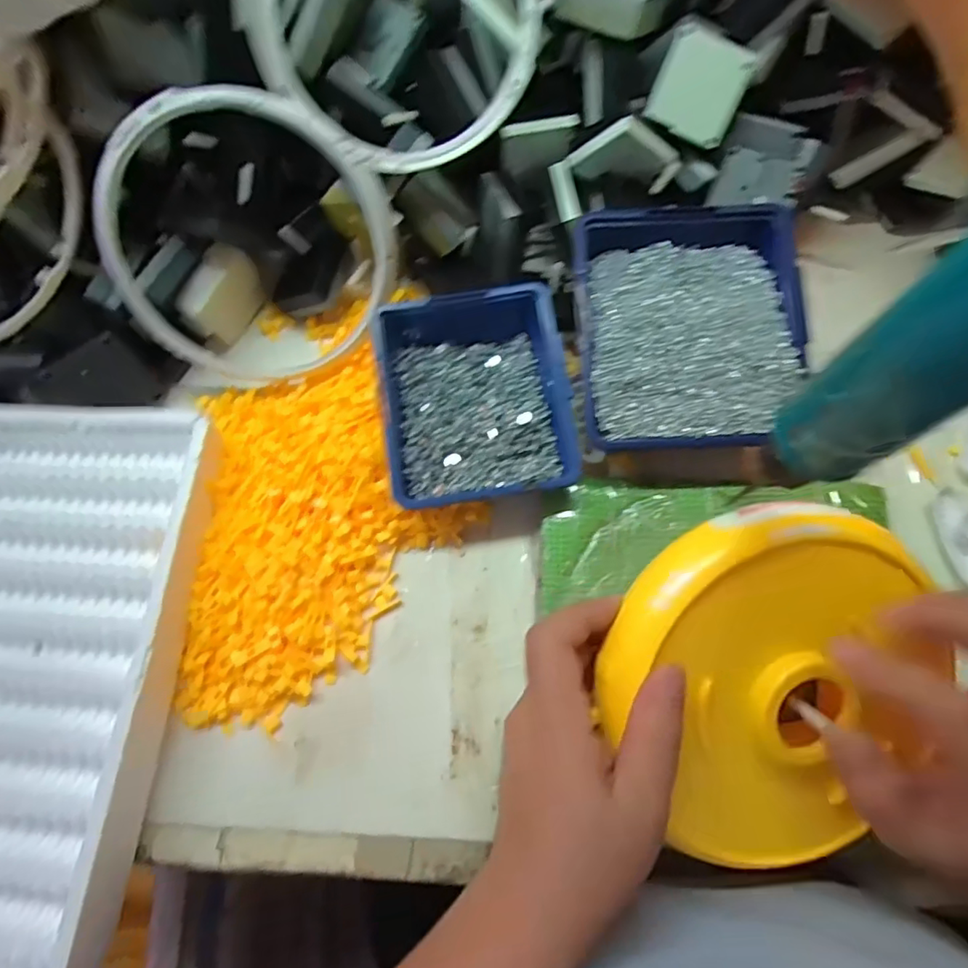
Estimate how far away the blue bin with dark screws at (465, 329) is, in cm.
38.3
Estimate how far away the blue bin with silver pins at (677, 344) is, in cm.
38.8
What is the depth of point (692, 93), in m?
0.386
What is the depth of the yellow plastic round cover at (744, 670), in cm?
27.6
